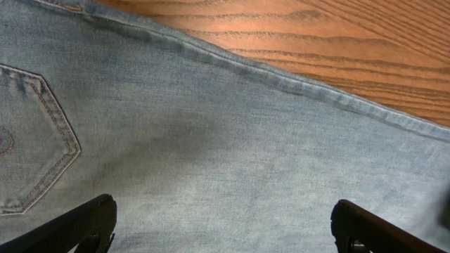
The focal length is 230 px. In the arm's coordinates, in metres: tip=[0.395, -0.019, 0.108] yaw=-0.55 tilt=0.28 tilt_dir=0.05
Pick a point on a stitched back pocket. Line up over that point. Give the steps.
Stitched back pocket: at (35, 141)
Going straight down, the gripper lands at: (194, 127)
Offset right in the picture ≈ -0.125 m
Offset up in the picture ≈ -0.005 m
Picture right, in the arm's axes = (cos(yaw), sin(yaw)) = (cos(-0.55), sin(-0.55)) = (0.853, -0.523)
Picture up, in the arm's axes = (-sin(yaw), cos(yaw)) = (0.523, 0.853)
Move = offset right × picture right + offset up × picture up = -0.125 × (0.853, -0.523) + (-0.005) × (0.523, 0.853) = (-0.109, 0.061) m
Goal = tip + move = (0.395, -0.019) + (-0.109, 0.061) = (0.286, 0.042) m
Length of the move = √((-0.109)² + 0.061²) = 0.125 m
Lined up already (within 0.02 m)? 0.125 ≥ 0.02, so no
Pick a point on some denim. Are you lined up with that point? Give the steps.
Denim: at (211, 141)
Going straight down, the gripper lands at: (194, 127)
Offset right in the picture ≈ 0.016 m
Offset up in the picture ≈ -0.015 m
Picture right, in the arm's axes = (cos(yaw), sin(yaw)) = (cos(-0.55), sin(-0.55)) = (0.853, -0.523)
Picture up, in the arm's axes = (-sin(yaw), cos(yaw)) = (0.523, 0.853)
Move = offset right × picture right + offset up × picture up = 0.016 × (0.853, -0.523) + (-0.015) × (0.523, 0.853) = (0.006, -0.021) m
Goal = tip + move = (0.395, -0.019) + (0.006, -0.021) = (0.401, -0.040) m
Length of the move = √(0.006² + (-0.021)²) = 0.022 m
Lined up (within 0.02 m)? 0.022 ≥ 0.02, so no
